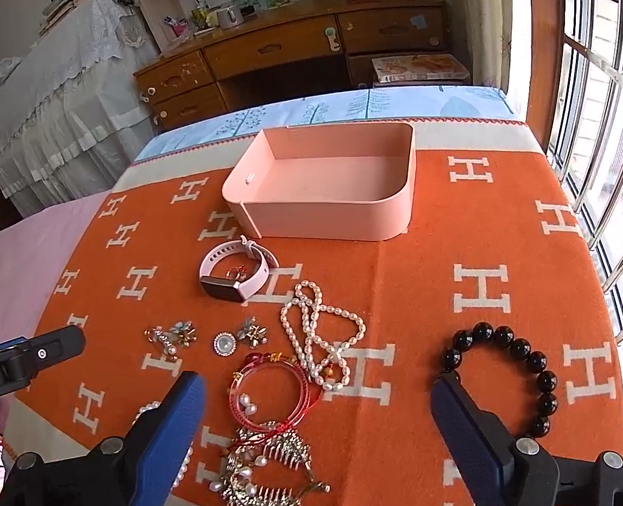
How far away does the orange blanket seen at (400, 300) sit from the point where this was shot in inches?
9.6 inches.
What is the distance between pixel (423, 206) and pixel (277, 443), measured point to point in inches?
9.4 inches.
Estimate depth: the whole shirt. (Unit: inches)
I can't spot any whole shirt.
farther from camera: pixel (368, 30) or pixel (438, 300)?
Pixel (368, 30).
Locate a pink tray with one point.
(325, 192)
